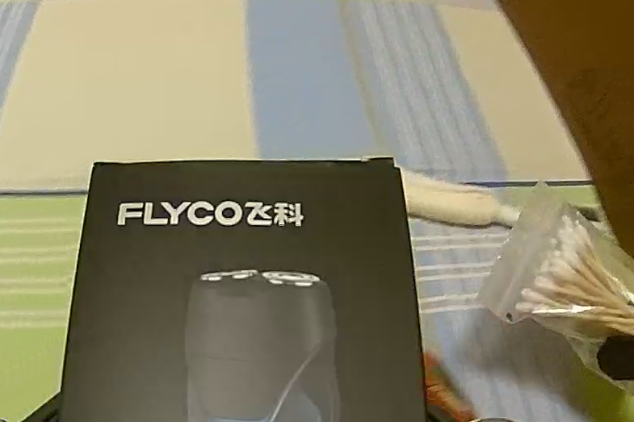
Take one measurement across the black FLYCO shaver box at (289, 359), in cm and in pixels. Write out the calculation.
Actual size ~ 7.4 cm
Endpoints: (65, 362), (420, 358)
Size in pixels = sqrt((420 - 65)**2 + (362 - 358)**2) = 355 px
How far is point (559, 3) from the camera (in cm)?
34.7
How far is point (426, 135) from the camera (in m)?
0.34
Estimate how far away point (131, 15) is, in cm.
38.0
